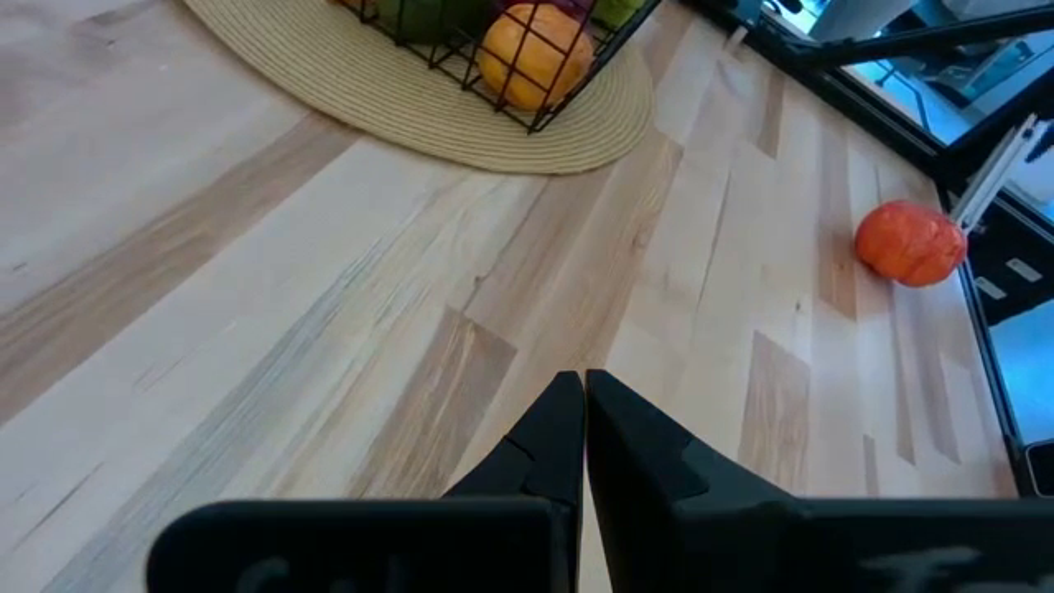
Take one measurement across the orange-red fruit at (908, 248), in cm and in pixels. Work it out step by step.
Real span ≈ 6.3 cm
Opposite edges: (896, 281), (925, 208)
Span in the image = √((925 − 896)² + (281 − 208)²) = 79 px
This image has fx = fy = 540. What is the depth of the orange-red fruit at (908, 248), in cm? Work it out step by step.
Depth = focal length × real span ÷ span in the image = 540 × 6.3 ÷ 79 = 43.1 cm
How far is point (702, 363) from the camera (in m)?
0.311
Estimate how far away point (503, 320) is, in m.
0.268
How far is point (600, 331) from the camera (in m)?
0.291
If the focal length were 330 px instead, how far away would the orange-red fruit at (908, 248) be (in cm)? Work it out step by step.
Depth = focal length × real span ÷ span in the image = 330 × 6.3 ÷ 79 = 26.3 cm
